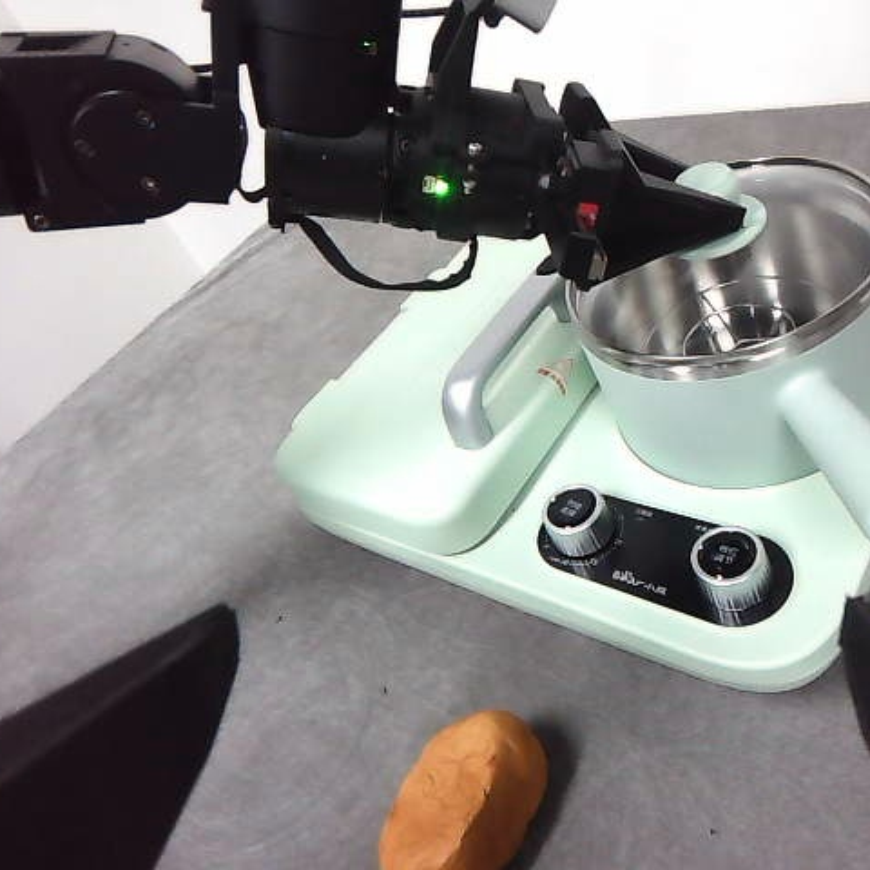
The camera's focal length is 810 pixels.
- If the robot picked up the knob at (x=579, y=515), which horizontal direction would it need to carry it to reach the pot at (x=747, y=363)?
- Right
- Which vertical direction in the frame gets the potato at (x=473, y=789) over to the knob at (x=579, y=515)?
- Up
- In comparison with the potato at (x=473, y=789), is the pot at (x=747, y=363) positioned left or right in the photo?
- Right
